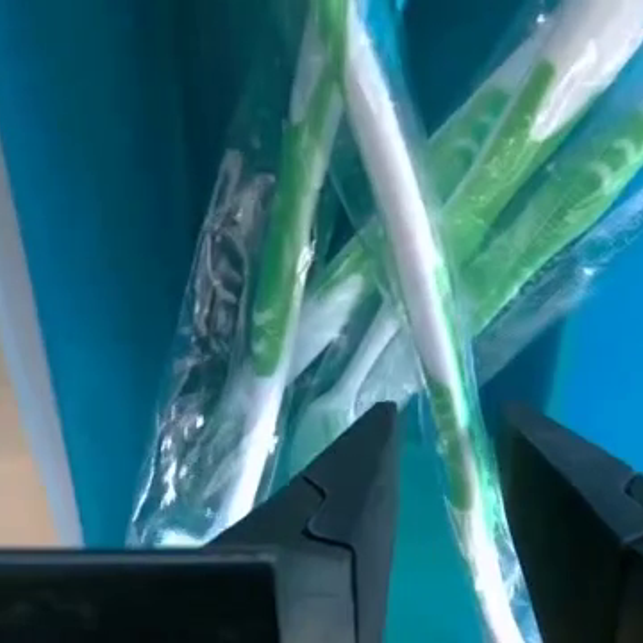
The TCP reaches the wrapped white-and-green toothbrush seen at 388,170 after a tool-frame translation of 13 millimeters left, 46 millimeters up and 1 millimeter forward.
